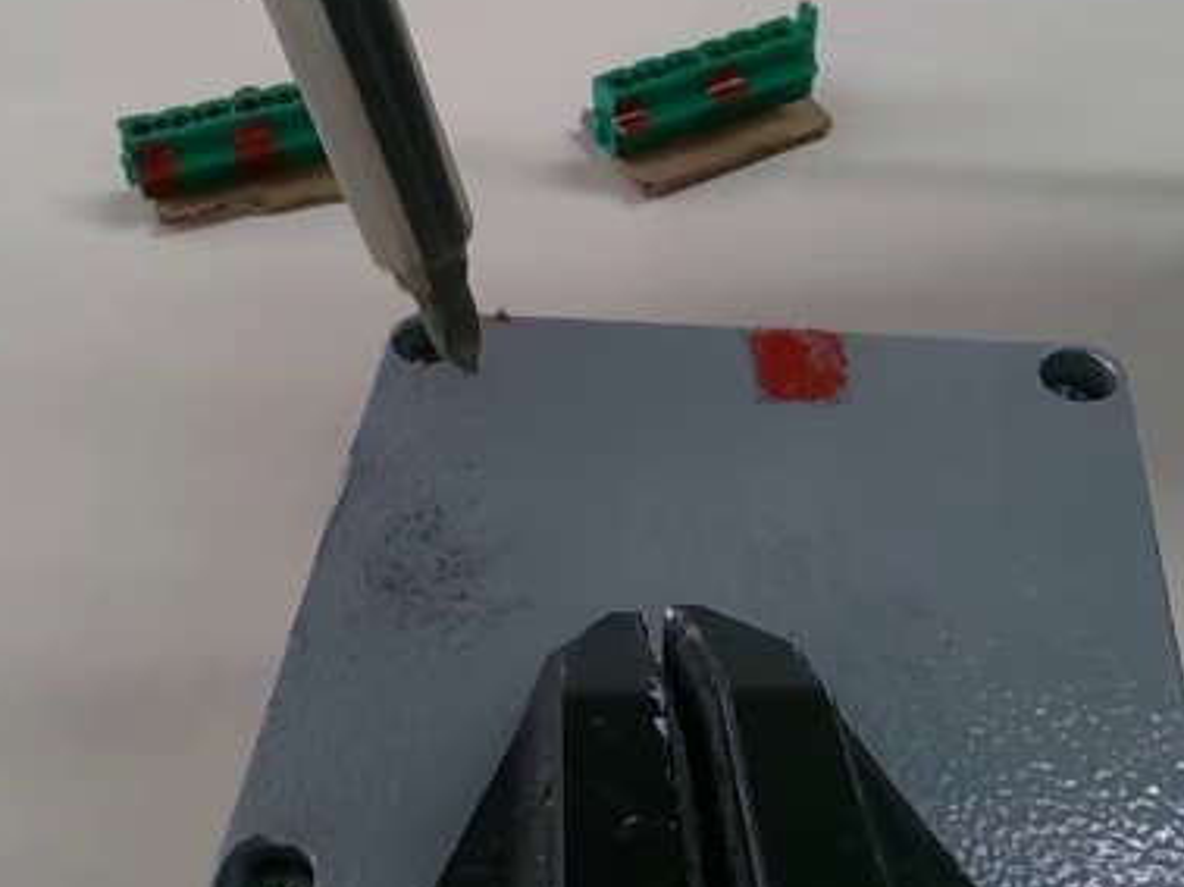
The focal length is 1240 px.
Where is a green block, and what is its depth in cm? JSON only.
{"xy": [684, 92], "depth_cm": 23.8}
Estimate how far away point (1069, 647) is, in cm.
10.5
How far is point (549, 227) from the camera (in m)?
0.236
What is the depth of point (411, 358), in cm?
13.2
